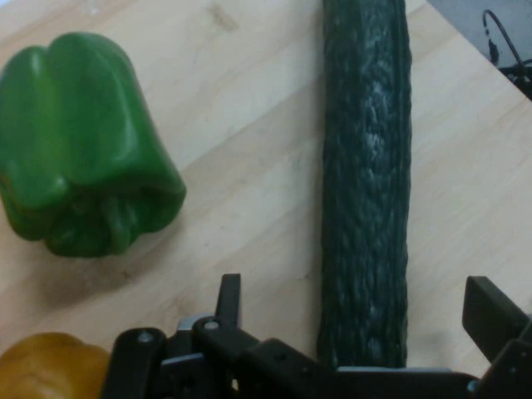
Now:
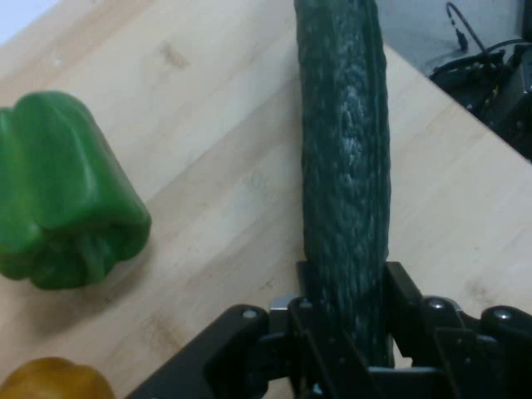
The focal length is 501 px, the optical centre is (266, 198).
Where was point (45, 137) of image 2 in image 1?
[81, 81]
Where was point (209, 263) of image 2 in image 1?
[243, 246]
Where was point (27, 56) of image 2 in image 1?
out of view
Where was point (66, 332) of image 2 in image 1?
[78, 305]
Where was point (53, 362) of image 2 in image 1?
[63, 338]
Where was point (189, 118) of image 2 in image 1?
[234, 85]
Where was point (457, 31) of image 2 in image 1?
[490, 41]
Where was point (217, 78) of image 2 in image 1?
[268, 45]
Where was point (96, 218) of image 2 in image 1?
[131, 179]
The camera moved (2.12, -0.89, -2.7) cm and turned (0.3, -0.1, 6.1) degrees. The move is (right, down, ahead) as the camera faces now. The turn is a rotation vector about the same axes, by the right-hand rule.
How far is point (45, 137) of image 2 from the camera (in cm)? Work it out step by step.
Same point in image 1: (81, 81)
Lens distortion: small
Corrected for the turn = (81, 81) rotated by (-0.3, 0.1, -6.1) degrees = (71, 104)
Shift in y = 104 − 137 = -33 px
Pixels from centre = 104 − 198 = -94 px
Depth = (focal length × move down − pixels from centre × move ahead) / shift = (501 × (-0.89) − (-94) × (-2.7)) / (-33) = (-445.89 − 253.8) / (-33) = -699.69 / (-33) = 21.2 cm
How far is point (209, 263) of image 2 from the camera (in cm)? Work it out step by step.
Same point in image 1: (243, 246)
Lens distortion: small
Corrected for the turn = (243, 246) rotated by (-0.3, 0.1, -6.1) degrees = (249, 251)
Shift in x = 249 − 209 = 40 px
Pixels from centre = 249 − 266 = -17 px
Depth = (focal length × move right − pixels from centre × move ahead) / shift = (501 × 2.12 − (-17) × (-2.7)) / 40 = (1062.12 − 45.9) / 40 = 1016.22 / 40 = 25.4 cm
